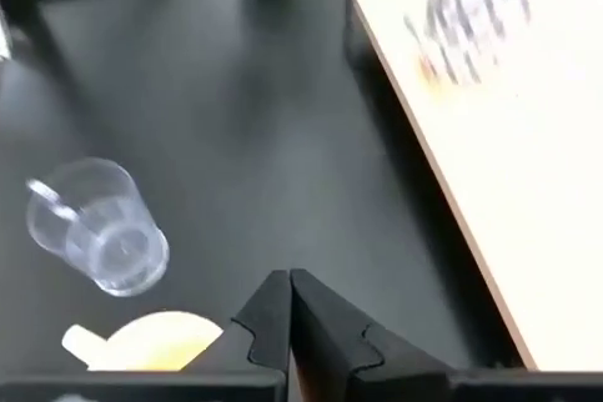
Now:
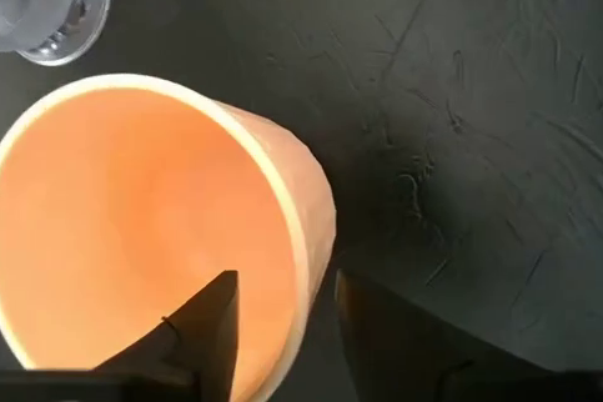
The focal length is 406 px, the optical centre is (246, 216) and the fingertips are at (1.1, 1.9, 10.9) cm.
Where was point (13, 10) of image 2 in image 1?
[106, 263]
